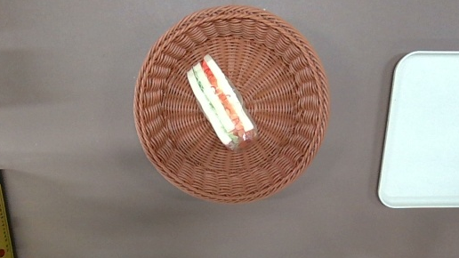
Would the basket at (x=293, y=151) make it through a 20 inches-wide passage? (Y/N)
Y
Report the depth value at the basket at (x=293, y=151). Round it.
56 centimetres
